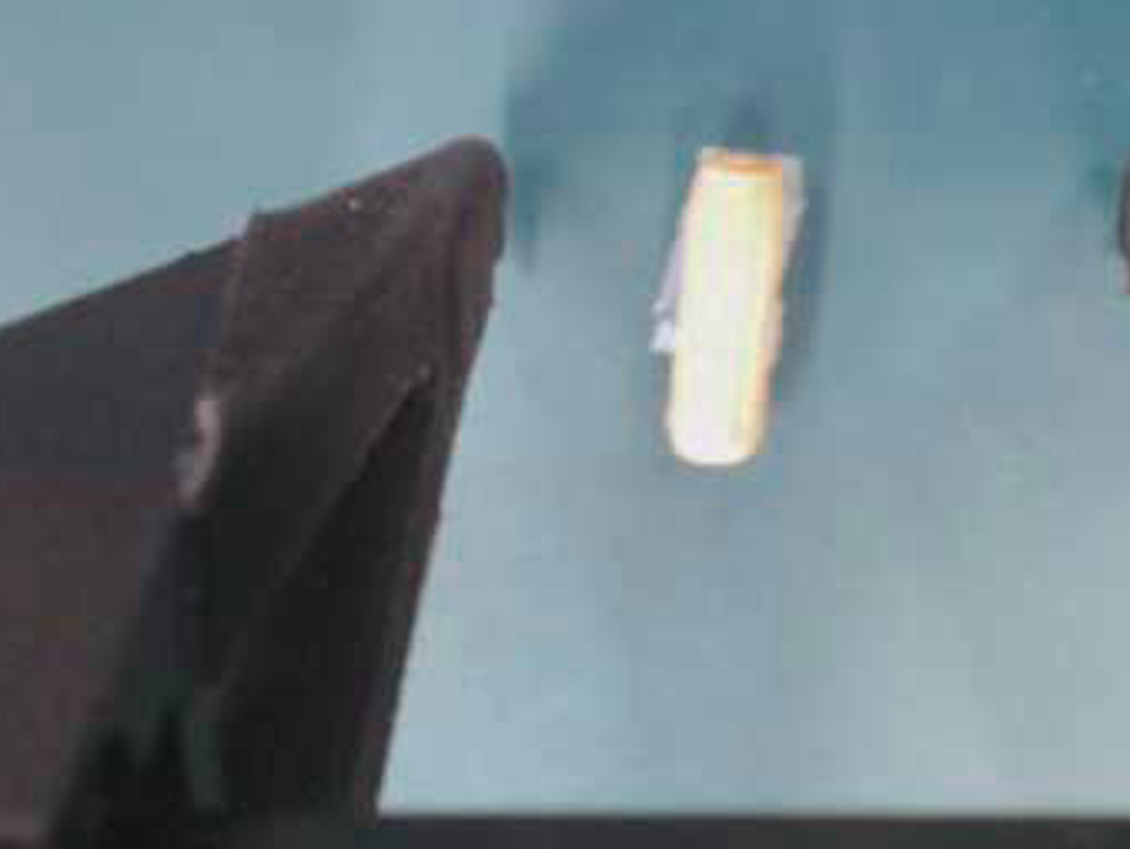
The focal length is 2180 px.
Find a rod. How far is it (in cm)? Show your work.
Location: (723, 305)
Edge pixels: (694, 466), (750, 150)
Apparent size = √((750 - 694)² + (466 - 150)²) = 321 px
Actual size ≈ 2.5 cm
Distance from the camera = focal length · actual size / apparent size = 2180 · 2.5 / 321 = 17.0 cm
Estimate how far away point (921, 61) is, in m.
0.160
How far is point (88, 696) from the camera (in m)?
0.079
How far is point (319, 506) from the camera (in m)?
0.111
